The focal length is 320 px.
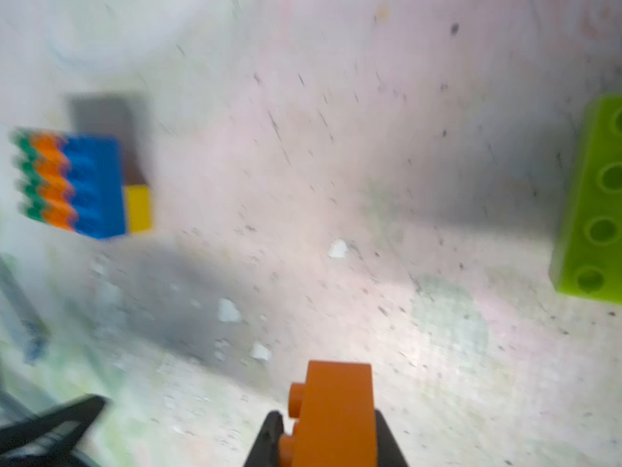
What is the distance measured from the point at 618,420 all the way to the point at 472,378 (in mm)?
54

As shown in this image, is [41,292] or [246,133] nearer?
[246,133]

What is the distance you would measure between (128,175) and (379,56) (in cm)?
20.1

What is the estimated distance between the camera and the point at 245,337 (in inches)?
8.57

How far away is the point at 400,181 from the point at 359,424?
0.352ft

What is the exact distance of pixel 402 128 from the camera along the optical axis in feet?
0.478

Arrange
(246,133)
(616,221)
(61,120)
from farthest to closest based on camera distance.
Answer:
(61,120)
(246,133)
(616,221)

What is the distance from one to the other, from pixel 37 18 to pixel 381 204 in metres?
0.321

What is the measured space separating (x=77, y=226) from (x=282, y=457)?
215mm

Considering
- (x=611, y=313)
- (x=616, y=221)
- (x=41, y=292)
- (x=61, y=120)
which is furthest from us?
(x=41, y=292)

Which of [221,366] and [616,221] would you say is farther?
[221,366]

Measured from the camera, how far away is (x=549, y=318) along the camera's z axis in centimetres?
13.0

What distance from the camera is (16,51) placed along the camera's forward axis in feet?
0.970

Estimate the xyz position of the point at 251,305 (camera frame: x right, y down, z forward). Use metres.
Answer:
(-0.039, 0.045, 0.210)

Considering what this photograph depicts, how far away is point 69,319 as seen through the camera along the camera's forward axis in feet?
1.102

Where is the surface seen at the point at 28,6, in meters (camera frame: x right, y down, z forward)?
(-0.235, -0.176, 0.274)

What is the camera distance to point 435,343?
15.5 centimetres

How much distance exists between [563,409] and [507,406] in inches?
0.83

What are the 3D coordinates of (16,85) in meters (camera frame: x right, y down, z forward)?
(-0.276, -0.129, 0.306)

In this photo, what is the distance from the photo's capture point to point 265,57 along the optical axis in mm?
173

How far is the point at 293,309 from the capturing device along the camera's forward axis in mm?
193

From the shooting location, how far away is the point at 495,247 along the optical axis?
135 mm

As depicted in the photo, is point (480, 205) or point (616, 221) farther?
point (480, 205)
